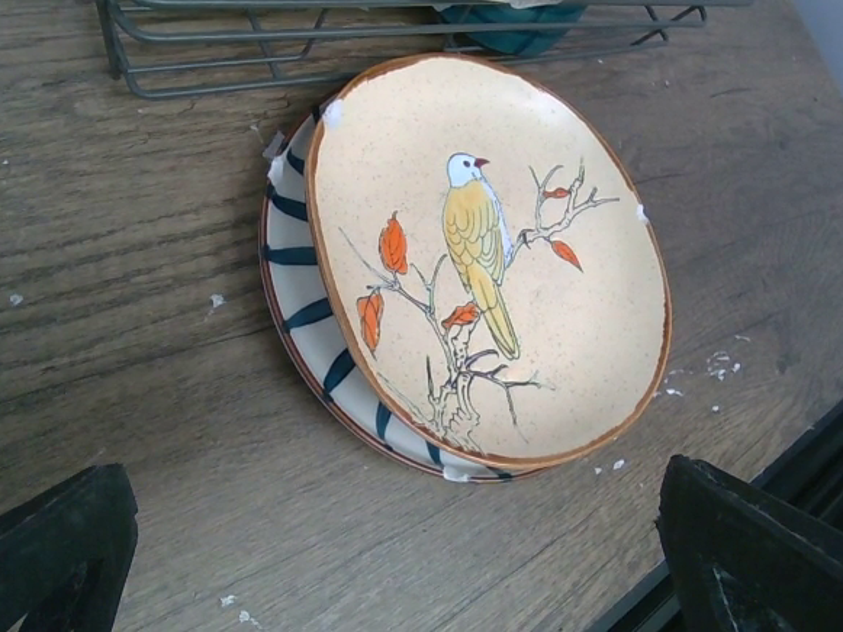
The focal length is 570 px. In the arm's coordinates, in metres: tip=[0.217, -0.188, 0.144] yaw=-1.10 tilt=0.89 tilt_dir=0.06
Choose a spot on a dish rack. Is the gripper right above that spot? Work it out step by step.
Dish rack: pixel (257, 31)
Going straight down, the gripper lands at: (234, 500)
Gap right in the image ~ -0.013 m, after correcting for the viewing angle (in raw pixels, the point is right of the landing spot)
Gap up in the image ~ 0.193 m
Image right, in the arm's axes = (cos(yaw), sin(yaw)) = (cos(-1.10), sin(-1.10)) = (0.454, -0.891)
Image up, in the arm's axes = (-sin(yaw), cos(yaw)) = (0.891, 0.454)
Move = gap right * image right + gap up * image up = -0.013 * (0.454, -0.891) + 0.193 * (0.891, 0.454) = (0.166, 0.099) m
Target = tip + move = (0.217, -0.188) + (0.166, 0.099) = (0.383, -0.089) m
Distance to move = sqrt(0.166**2 + 0.099**2) = 0.193 m
Lined up (within 0.02 m)? 0.193 >= 0.02, so no
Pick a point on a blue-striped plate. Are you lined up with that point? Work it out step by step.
Blue-striped plate: pixel (292, 280)
Going straight down, the gripper lands at: (234, 500)
Gap right in the image ~ 0.011 m
Gap up in the image ~ 0.082 m
Image right, in the arm's axes = (cos(yaw), sin(yaw)) = (cos(-1.10), sin(-1.10)) = (0.454, -0.891)
Image up, in the arm's axes = (-sin(yaw), cos(yaw)) = (0.891, 0.454)
Move = gap right * image right + gap up * image up = 0.011 * (0.454, -0.891) + 0.082 * (0.891, 0.454) = (0.078, 0.027) m
Target = tip + move = (0.217, -0.188) + (0.078, 0.027) = (0.295, -0.161) m
Distance to move = sqrt(0.078**2 + 0.027**2) = 0.083 m
Lined up (within 0.02 m)? 0.083 >= 0.02, so no
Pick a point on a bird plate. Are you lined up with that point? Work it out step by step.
Bird plate: pixel (492, 268)
Going straight down, the gripper lands at: (234, 500)
Gap right in the image ~ 0.107 m
Gap up in the image ~ 0.103 m
Image right, in the arm's axes = (cos(yaw), sin(yaw)) = (cos(-1.10), sin(-1.10)) = (0.454, -0.891)
Image up, in the arm's axes = (-sin(yaw), cos(yaw)) = (0.891, 0.454)
Move = gap right * image right + gap up * image up = 0.107 * (0.454, -0.891) + 0.103 * (0.891, 0.454) = (0.140, -0.049) m
Target = tip + move = (0.217, -0.188) + (0.140, -0.049) = (0.357, -0.237) m
Distance to move = sqrt(0.140**2 + (-0.049)**2) = 0.148 m
Lined up (within 0.02 m)? 0.148 >= 0.02, so no
